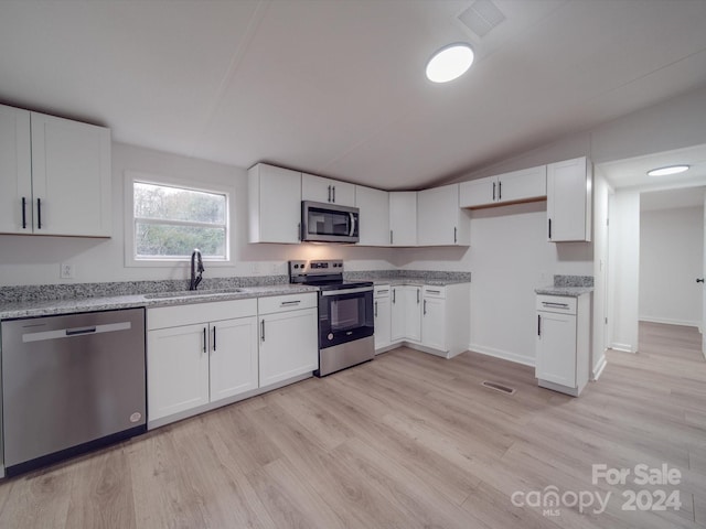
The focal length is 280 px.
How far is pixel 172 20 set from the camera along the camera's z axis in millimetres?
1478

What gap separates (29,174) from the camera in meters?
1.88

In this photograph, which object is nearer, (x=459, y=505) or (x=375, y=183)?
(x=459, y=505)

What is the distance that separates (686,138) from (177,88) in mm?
4175

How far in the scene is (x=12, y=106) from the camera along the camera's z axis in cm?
189

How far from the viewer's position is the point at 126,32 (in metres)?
1.50

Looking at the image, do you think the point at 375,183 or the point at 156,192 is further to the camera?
the point at 375,183

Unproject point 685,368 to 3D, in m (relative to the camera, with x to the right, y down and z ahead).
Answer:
(3.73, 1.17, 3.19)

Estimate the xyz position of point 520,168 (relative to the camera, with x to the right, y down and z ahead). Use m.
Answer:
(2.02, -1.16, 3.43)

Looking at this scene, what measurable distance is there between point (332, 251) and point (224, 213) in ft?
4.76

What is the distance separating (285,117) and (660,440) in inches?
145

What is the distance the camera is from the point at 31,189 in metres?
1.89

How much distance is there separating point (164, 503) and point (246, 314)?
130 cm

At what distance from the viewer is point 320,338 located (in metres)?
3.01

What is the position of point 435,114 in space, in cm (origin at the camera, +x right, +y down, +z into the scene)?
(74, -136, 256)

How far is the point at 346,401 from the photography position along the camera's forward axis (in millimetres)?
2541

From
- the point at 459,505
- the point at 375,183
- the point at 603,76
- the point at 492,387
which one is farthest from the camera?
the point at 375,183

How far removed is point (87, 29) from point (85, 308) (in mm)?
1559

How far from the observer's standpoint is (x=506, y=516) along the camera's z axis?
1403 mm

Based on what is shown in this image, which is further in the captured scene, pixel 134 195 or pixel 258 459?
pixel 134 195

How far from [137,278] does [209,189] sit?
1069 millimetres

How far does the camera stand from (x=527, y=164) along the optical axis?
11.1 feet

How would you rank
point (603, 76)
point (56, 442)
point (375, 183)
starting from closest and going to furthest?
point (56, 442) → point (603, 76) → point (375, 183)
